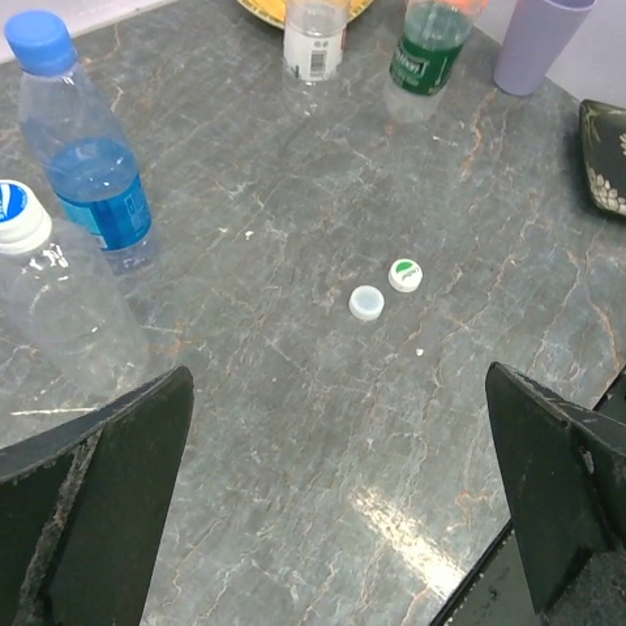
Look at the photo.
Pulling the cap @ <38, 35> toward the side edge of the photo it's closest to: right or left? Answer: Left
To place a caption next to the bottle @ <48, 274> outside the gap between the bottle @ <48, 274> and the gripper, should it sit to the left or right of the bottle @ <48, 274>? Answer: Left
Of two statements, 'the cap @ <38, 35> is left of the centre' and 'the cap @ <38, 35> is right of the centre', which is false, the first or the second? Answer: The second
